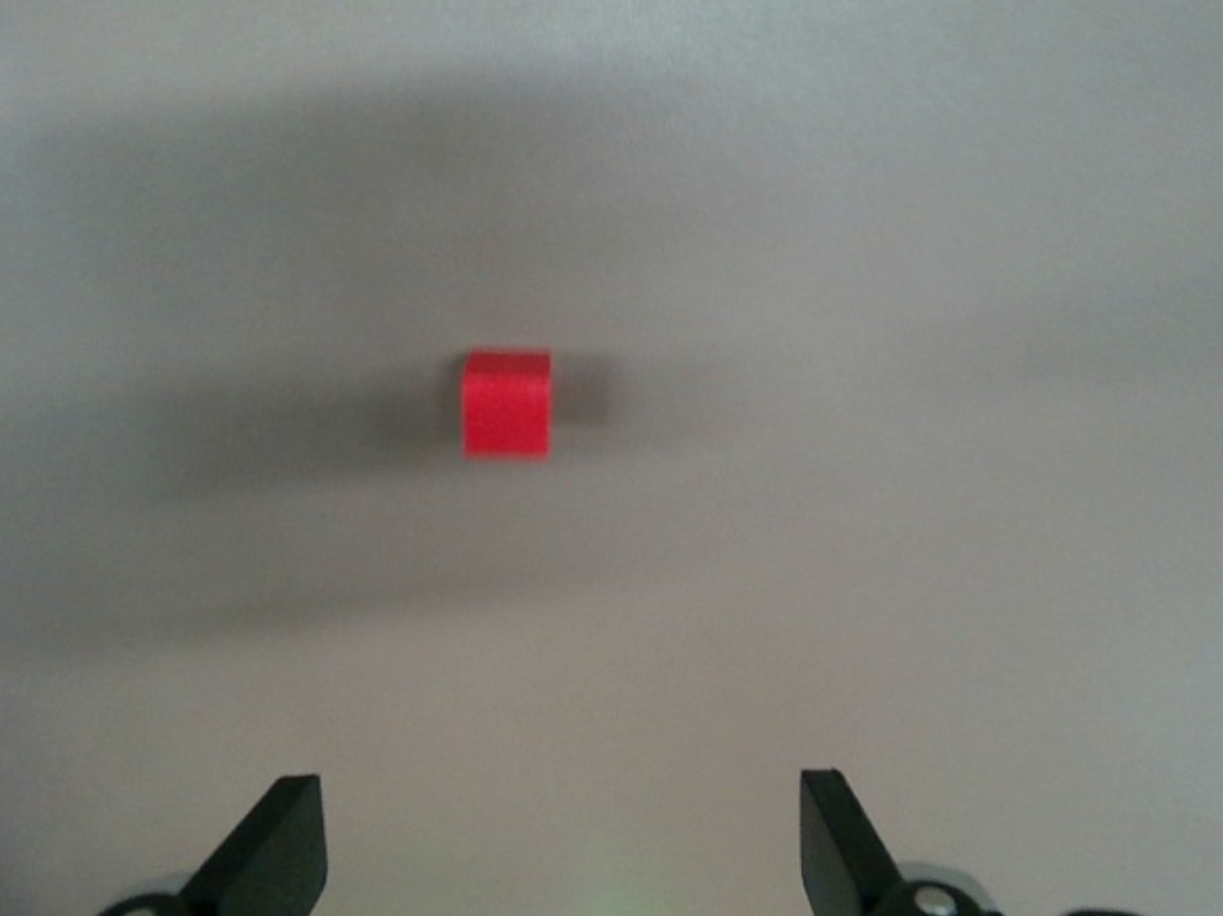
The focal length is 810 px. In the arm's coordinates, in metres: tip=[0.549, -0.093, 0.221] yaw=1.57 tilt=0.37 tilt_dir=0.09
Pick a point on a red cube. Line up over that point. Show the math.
Red cube: at (508, 382)
Spot straight below the gripper: (568, 393)
Error right in the picture ≈ -0.024 m
Error up in the picture ≈ 0.016 m
Picture right, in the arm's axes = (cos(yaw), sin(yaw)) = (cos(1.57), sin(1.57)) = (0.001, 1.000)
Picture up, in the arm's axes = (-sin(yaw), cos(yaw)) = (-1.000, 0.001)
Move = error right · picture right + error up · picture up = -0.024 · (0.001, 1.000) + 0.016 · (-1.000, 0.001) = (-0.016, -0.024) m
Goal = tip + move = (0.549, -0.093) + (-0.016, -0.024) = (0.533, -0.117) m
Distance to move = √((-0.016)² + (-0.024)²) = 0.029 m
Lined up to begin with (within 0.02 m)? 0.029 ≥ 0.02, so no
